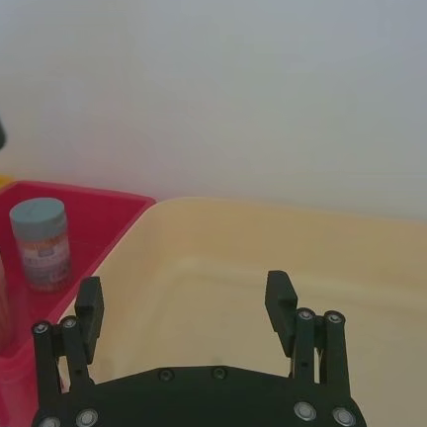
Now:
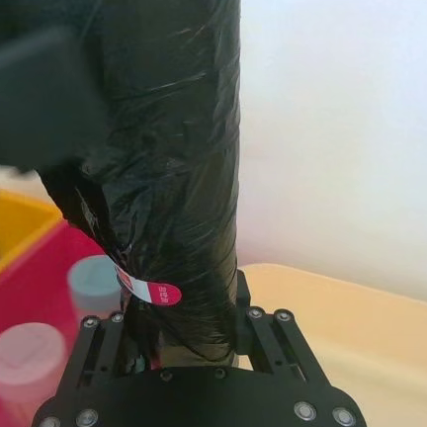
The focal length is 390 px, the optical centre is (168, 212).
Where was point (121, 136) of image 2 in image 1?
moved
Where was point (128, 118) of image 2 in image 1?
moved
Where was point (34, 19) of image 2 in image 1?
out of view
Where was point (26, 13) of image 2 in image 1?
out of view
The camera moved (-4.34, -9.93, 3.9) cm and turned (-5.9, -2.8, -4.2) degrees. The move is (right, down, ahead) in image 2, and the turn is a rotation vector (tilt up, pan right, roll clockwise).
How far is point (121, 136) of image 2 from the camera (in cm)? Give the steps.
In image 1: it moved, so can't triangulate
Depth ≈ 8.2 cm
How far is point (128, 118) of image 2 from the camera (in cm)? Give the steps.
In image 1: it moved, so can't triangulate
Depth ≈ 7.9 cm
